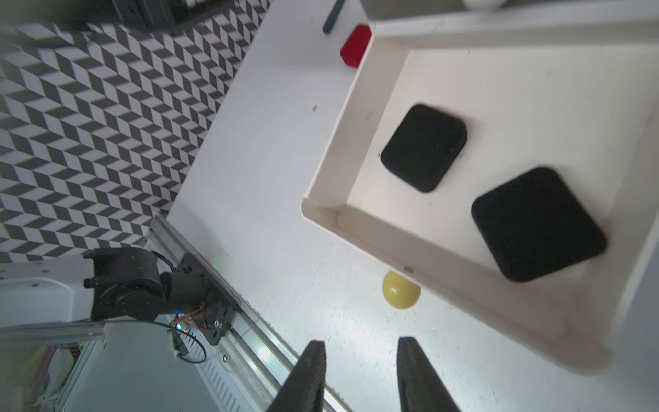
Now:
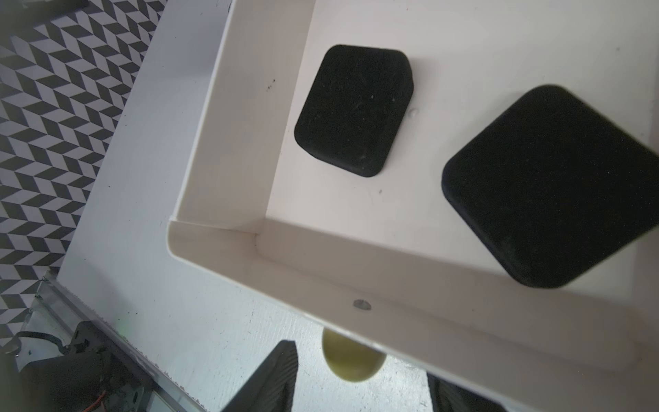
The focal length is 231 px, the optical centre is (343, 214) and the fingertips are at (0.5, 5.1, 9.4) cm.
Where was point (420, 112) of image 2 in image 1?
[467, 158]
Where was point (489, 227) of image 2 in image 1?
[492, 240]
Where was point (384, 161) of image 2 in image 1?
[437, 185]
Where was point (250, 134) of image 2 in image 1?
[350, 150]
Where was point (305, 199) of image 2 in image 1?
[377, 197]
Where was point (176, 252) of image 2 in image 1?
[309, 219]
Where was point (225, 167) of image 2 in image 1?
[334, 170]
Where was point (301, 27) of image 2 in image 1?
[391, 77]
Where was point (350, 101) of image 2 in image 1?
[422, 145]
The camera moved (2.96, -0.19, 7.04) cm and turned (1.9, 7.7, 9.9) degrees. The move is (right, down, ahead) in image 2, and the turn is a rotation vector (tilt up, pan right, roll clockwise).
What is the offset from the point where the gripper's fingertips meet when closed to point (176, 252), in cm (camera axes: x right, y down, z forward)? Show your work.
In image 1: (309, 219)
Lens distortion: small
Corrected for the turn = (309, 219) rotated by (-1.9, -7.7, -9.9) degrees = (279, 236)
Disparity in x = 279 - 176 = 103 px
Pixels from centre = 279 - 343 = -64 px
Depth = (focal length * move right - pixels from centre * move ahead) / disparity = (231 * 2.96 - (-64) * 7.04) / 103 = (683.76 - (-450.56)) / 103 = 1134.32 / 103 = 11.0 cm
Right of the camera = (x - centre x) * depth / focal length = (176 - 343) * 11.0 / 231 = -8.0 cm
Down from the camera = (y - centre y) * depth / focal length = (252 - 214) * 11.0 / 231 = 1.8 cm
From the fingertips = (right, down, depth) - fingertips = (-8.0, 1.8, 11.0) - (0.5, 5.1, 9.4) = (-8.5, -3.3, 1.6) cm
Between the fingers? no
